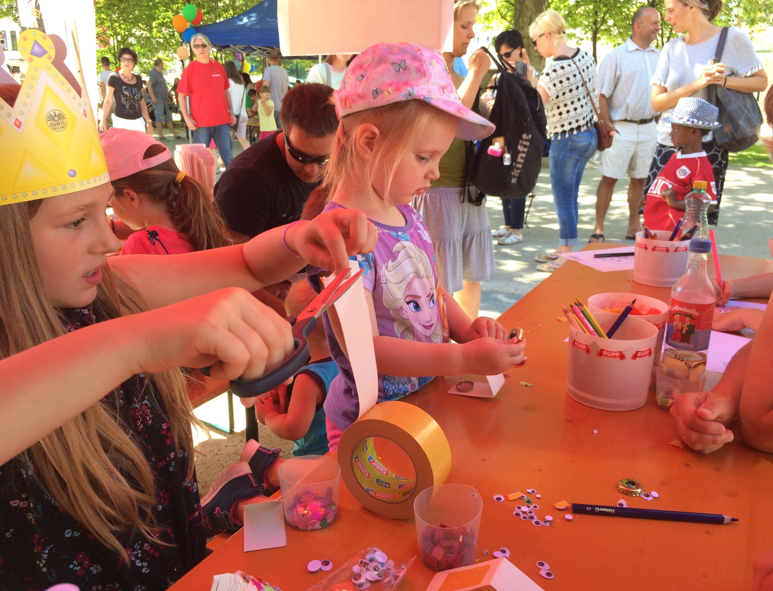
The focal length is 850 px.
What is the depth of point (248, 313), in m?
0.73
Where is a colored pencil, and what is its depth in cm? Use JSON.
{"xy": [649, 514], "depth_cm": 87.9}
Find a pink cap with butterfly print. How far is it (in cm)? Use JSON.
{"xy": [404, 84], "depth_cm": 119.7}
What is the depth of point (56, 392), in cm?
70.8
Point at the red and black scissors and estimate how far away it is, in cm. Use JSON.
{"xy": [298, 338], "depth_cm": 74.7}
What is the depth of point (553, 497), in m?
0.91
